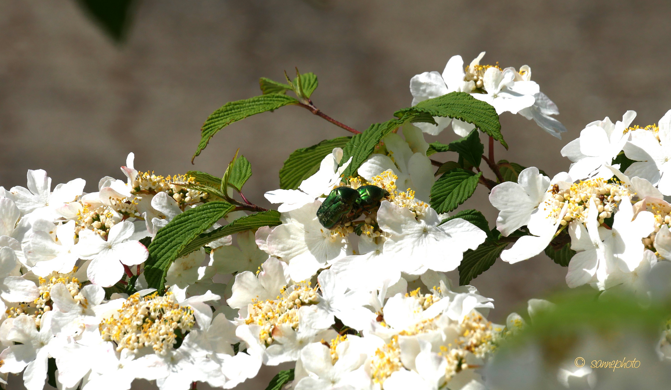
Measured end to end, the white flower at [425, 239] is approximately 2.7 centimetres.
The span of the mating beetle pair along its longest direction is 2.0 centimetres.
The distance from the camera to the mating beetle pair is 18.3 centimetres.
